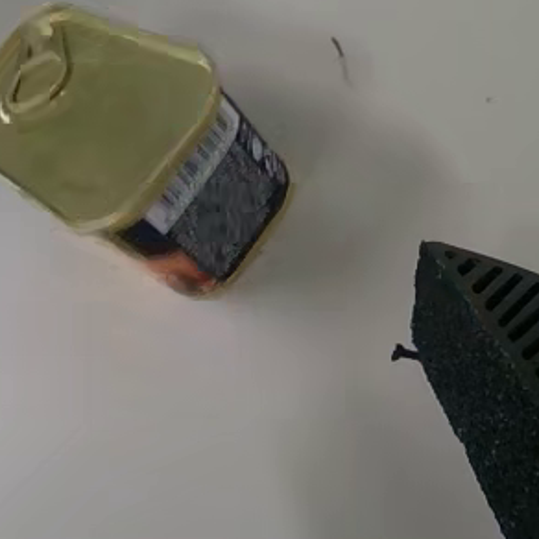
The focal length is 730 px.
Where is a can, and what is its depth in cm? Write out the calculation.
Position in the image: (106, 119)
Opposite edges: (70, 225), (199, 49)
Size in pixels = √((199 - 70)² + (225 - 49)²) = 218 px
Physical size ≈ 5.6 cm
Distance from the camera = focal length · physical size / size in pixels = 730 · 5.6 / 218 = 18.8 cm
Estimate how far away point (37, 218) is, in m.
0.28
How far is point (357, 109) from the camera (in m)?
0.22
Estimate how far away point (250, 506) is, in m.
0.18
